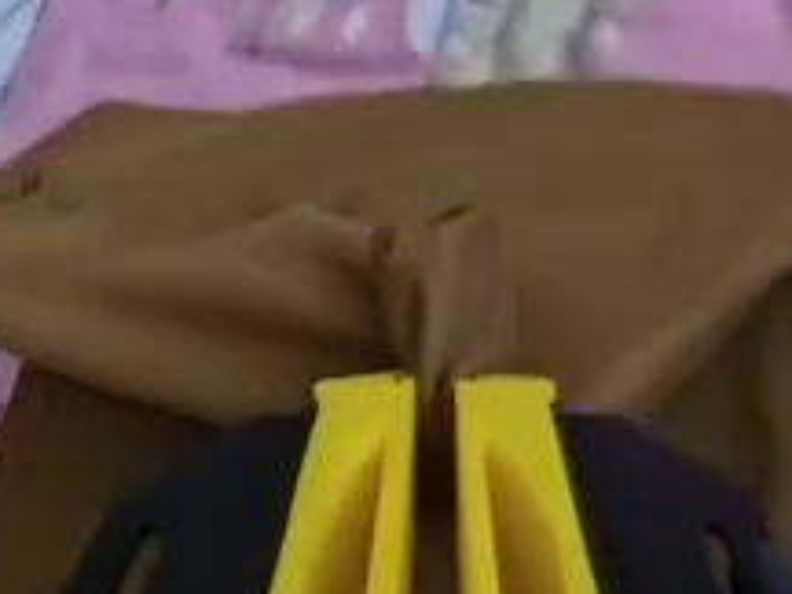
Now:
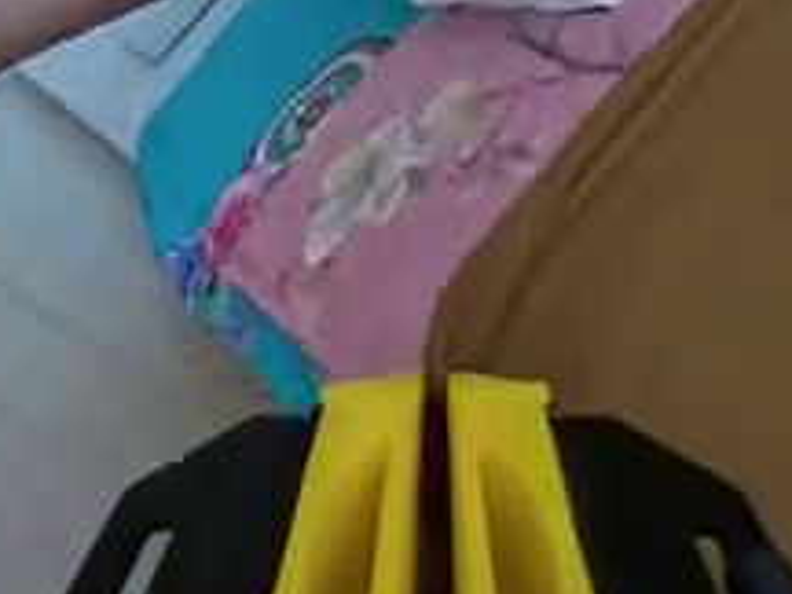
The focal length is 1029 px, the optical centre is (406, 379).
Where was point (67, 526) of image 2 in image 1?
out of view
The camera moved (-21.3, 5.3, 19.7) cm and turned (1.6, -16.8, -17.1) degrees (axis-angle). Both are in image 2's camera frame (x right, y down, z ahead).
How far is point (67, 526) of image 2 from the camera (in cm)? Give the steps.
In image 1: out of view, so can't triangulate
Depth by eye ≈ 154.1 cm
